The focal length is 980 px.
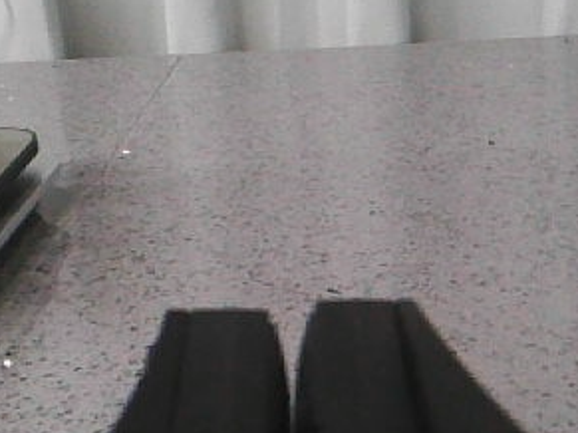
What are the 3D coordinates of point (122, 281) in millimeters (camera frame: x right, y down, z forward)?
(-68, 26, 404)

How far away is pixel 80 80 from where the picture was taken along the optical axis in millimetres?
691

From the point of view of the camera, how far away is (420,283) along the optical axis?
1.279 feet

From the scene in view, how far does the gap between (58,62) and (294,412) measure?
2.237ft

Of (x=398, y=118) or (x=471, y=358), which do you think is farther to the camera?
(x=398, y=118)

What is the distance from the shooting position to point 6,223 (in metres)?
0.41

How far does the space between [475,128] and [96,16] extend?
0.35m

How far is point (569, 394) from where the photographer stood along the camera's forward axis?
12.59 inches

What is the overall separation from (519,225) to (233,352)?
0.35 metres

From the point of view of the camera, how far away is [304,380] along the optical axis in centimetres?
9.7

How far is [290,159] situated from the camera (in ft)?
1.71

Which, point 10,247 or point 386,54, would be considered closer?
point 10,247

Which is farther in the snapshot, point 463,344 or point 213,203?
point 213,203

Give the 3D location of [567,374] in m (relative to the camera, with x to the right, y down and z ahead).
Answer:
(0.091, 0.051, 0.330)

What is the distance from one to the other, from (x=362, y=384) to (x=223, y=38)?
67.1 centimetres

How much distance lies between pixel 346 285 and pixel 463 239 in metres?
0.06

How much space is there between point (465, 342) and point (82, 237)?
0.606 ft

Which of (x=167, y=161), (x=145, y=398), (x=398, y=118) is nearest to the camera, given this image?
(x=145, y=398)

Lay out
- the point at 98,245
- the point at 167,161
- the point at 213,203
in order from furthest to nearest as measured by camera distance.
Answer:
the point at 167,161
the point at 213,203
the point at 98,245

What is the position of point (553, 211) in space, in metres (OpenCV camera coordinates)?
(0.118, -0.003, 0.443)

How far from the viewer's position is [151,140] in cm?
56.0

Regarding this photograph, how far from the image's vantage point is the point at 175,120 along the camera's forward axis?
1.942ft

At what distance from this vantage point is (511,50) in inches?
27.21
